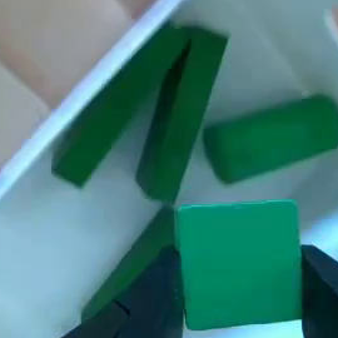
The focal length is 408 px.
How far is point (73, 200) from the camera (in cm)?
19.4
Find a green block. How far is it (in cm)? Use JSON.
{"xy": [238, 251], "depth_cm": 9.7}
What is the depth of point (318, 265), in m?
0.090
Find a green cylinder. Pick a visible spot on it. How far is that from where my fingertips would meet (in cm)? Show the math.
Where the fingertips would meet: at (238, 265), depth ≈ 10.9 cm
Green cylinder: at (273, 134), depth ≈ 19.1 cm
Forward = object depth - fingertip depth = 19.1 - 10.9 = 8.2 cm
Right of the fingertips ≈ 2.4 cm
Down from the fingertips ≈ -4.7 cm
Straight-line distance = sqrt(forward^2 + right^2 + down^2) = sqrt(8.2^2 + 2.4^2 + (-4.7)^2) = 9.8 cm
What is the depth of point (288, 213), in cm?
9.7
